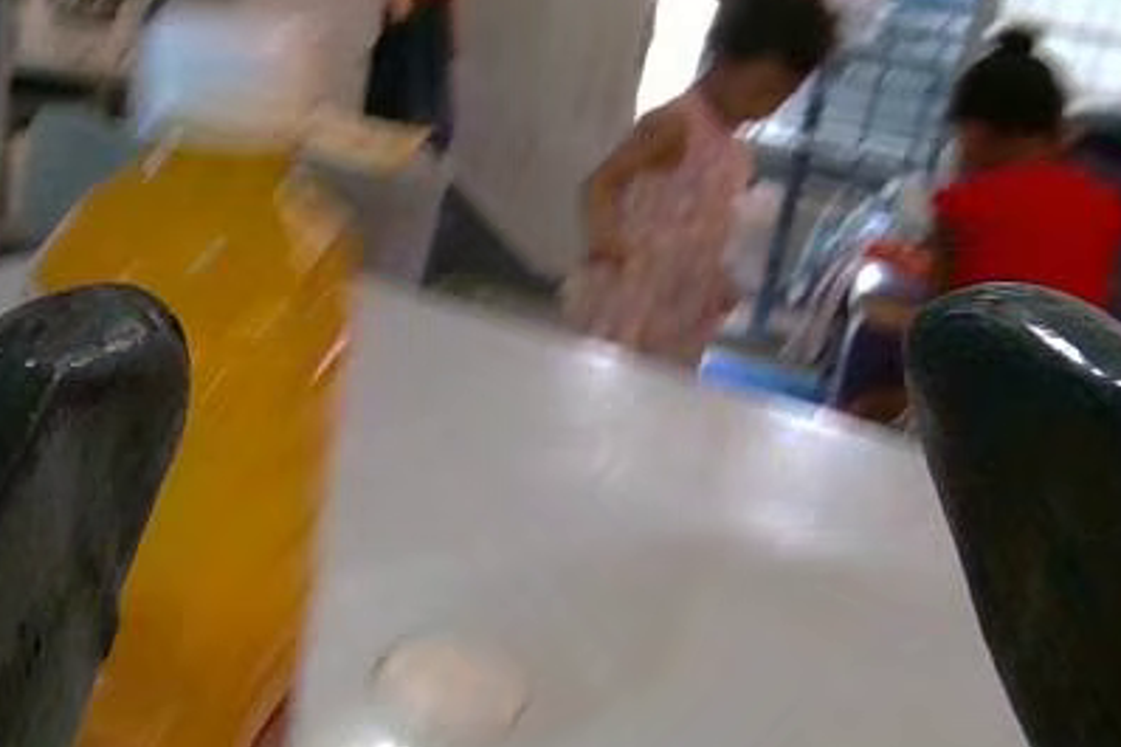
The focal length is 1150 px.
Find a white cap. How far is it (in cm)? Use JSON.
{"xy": [223, 69], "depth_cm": 18.6}
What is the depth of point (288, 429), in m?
0.193
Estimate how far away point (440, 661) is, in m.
0.365
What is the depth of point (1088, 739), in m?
0.074
